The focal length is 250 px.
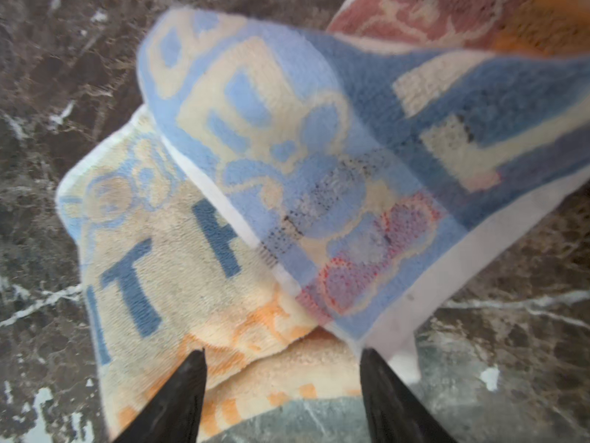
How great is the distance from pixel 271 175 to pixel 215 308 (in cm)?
7.1

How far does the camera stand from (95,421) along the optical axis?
0.189m

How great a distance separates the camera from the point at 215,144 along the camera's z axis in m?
0.091

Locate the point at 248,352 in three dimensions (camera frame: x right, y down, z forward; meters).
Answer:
(-0.024, 0.062, 0.124)

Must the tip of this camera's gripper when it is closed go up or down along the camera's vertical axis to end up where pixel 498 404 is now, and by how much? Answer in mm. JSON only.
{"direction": "down", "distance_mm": 32}

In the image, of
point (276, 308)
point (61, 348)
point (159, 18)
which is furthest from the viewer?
point (61, 348)

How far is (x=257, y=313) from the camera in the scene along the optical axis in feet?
0.396

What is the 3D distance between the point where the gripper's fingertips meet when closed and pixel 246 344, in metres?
0.034

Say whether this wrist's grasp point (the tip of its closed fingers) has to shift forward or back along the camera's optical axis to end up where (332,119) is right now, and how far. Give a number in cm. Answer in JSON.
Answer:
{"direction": "back", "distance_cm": 1.7}

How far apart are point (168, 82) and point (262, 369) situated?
127 millimetres

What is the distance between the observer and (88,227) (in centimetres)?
13.6

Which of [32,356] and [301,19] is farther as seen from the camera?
[32,356]

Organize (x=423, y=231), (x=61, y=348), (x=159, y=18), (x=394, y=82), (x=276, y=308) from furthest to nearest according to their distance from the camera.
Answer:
(x=61, y=348), (x=159, y=18), (x=276, y=308), (x=423, y=231), (x=394, y=82)

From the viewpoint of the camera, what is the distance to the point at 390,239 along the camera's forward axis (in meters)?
0.098

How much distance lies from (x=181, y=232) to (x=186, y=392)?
0.073m

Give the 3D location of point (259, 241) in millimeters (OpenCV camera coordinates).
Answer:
(-14, 8, 98)

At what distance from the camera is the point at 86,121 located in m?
0.166

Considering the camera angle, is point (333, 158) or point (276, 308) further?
point (276, 308)

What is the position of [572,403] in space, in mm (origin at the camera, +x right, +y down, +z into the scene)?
(125, 77, 118)

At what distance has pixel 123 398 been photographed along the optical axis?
0.371ft

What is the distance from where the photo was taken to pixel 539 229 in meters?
0.115

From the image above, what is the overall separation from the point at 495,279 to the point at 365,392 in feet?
0.276

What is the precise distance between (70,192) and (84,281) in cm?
5.7

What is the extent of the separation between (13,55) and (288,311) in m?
0.269

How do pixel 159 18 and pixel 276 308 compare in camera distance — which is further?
pixel 159 18

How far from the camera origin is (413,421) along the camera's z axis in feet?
0.202

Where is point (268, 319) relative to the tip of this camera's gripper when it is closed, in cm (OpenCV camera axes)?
(-0.7, -0.6, 2.5)
